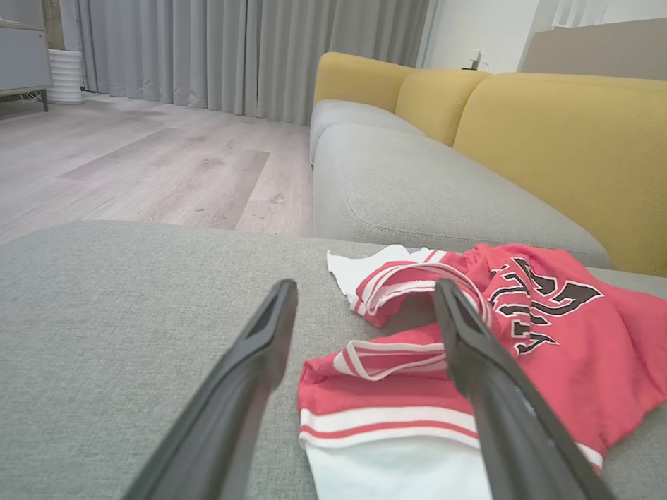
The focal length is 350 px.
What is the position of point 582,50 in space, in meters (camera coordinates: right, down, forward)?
(0.923, -0.748, 1.204)

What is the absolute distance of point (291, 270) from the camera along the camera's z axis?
31.7 centimetres

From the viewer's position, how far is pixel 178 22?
10.010ft

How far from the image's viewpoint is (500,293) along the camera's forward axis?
256 millimetres

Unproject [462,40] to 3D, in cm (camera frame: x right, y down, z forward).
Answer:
(86.6, -141.3, 228.0)

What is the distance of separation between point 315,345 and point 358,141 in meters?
0.952

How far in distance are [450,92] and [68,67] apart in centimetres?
258.5

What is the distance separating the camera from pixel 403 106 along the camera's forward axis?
240.5 cm

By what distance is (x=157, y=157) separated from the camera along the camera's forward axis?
179.7 cm

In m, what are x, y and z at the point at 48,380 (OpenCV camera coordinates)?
(-0.151, 0.069, 0.187)

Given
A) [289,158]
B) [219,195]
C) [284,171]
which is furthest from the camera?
[289,158]

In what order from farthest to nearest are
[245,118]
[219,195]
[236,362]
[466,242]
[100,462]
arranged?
1. [245,118]
2. [219,195]
3. [466,242]
4. [100,462]
5. [236,362]

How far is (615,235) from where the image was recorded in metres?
0.668

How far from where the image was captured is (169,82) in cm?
325.4

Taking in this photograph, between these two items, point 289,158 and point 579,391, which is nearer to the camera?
point 579,391

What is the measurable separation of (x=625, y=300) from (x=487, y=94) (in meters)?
1.289

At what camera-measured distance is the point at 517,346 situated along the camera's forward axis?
0.227 m

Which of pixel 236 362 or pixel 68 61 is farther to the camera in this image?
pixel 68 61

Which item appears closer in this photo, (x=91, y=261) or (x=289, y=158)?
(x=91, y=261)

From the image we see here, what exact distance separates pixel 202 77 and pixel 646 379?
12.235 feet

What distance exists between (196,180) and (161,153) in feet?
1.474

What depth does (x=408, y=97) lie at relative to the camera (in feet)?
7.530

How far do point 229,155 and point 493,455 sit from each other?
84.81 inches
